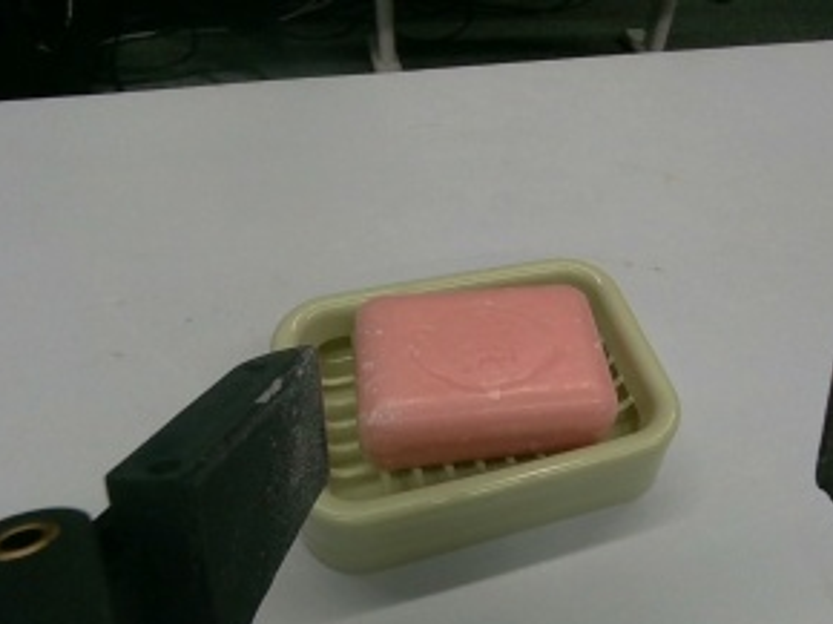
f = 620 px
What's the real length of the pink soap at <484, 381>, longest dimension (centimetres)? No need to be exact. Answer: Lengthwise, the pink soap at <484, 381> comes in at around 7 cm.
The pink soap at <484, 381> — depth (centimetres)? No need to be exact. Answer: Measured from the camera, the pink soap at <484, 381> is 18 cm away.
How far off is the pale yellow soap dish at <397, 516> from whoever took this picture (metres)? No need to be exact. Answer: The z-distance from the camera to the pale yellow soap dish at <397, 516> is 0.17 m.
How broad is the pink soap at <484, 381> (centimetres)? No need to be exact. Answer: For the pink soap at <484, 381>, the width is 5 cm.
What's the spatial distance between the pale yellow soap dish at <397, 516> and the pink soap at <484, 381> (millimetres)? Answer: Going straight from the pale yellow soap dish at <397, 516> to the pink soap at <484, 381> covers 44 mm.
